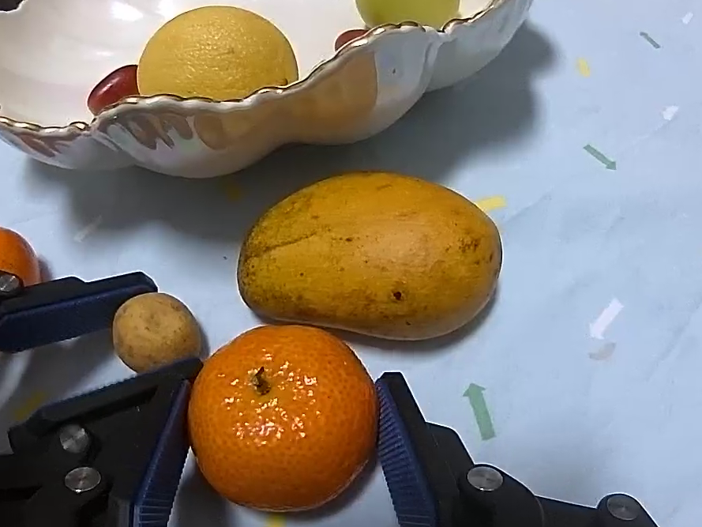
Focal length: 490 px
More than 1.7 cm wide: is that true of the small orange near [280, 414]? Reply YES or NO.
YES

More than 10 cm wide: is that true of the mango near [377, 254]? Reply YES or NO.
NO

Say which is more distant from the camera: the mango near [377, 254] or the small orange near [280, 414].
mango

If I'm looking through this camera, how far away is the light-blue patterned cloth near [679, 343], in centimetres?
11.0

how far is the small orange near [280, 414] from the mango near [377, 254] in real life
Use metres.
0.046

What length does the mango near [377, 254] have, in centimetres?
7.1

